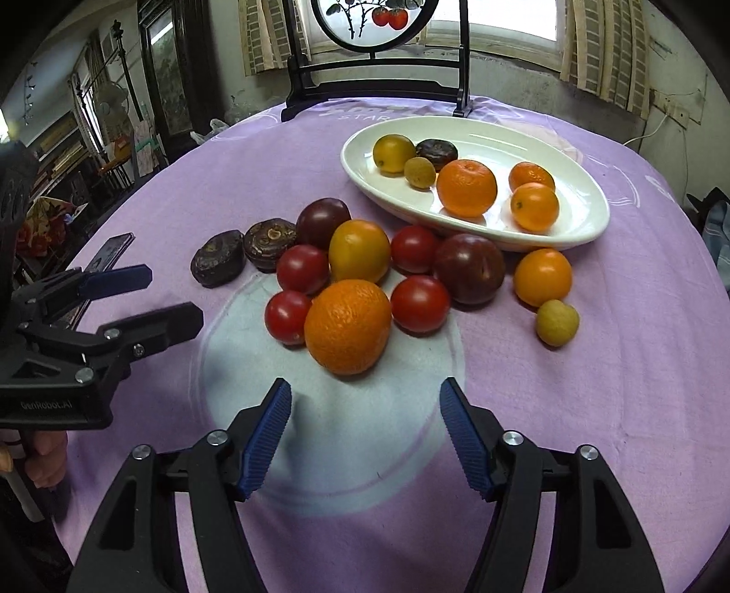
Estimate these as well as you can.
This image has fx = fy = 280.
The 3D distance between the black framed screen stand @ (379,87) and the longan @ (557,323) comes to 0.524 m.
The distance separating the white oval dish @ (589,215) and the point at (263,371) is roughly 0.279 m.
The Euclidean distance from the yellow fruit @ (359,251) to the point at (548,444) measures 0.140 m.
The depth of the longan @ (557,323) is 0.123 m.
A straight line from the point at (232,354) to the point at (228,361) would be 0.005 m long.
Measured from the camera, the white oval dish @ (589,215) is 0.178 m away.
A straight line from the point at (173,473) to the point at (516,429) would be 0.140 m long.
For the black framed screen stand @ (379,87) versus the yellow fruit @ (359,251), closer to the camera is the yellow fruit.
